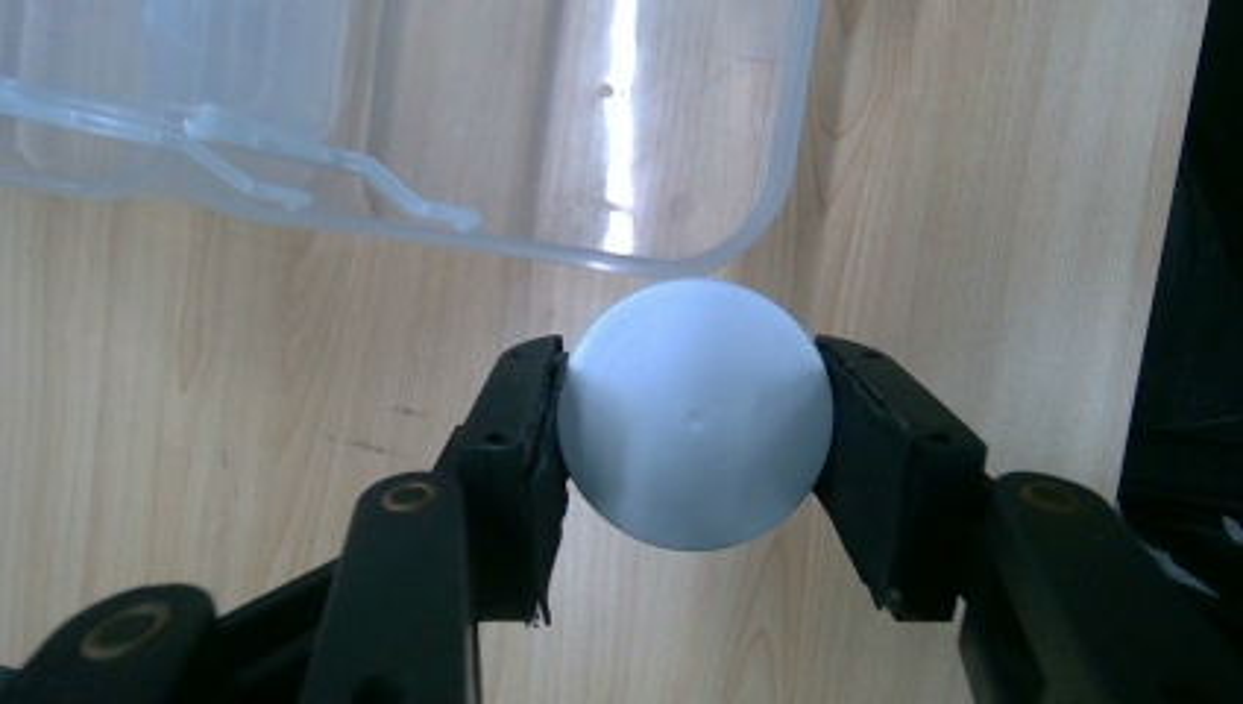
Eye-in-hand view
Depth estimate for the small white plastic ball, please. Round it.

Roughly 9 cm.

To pick up the small white plastic ball, how wide is it across? Round it.

roughly 4 cm

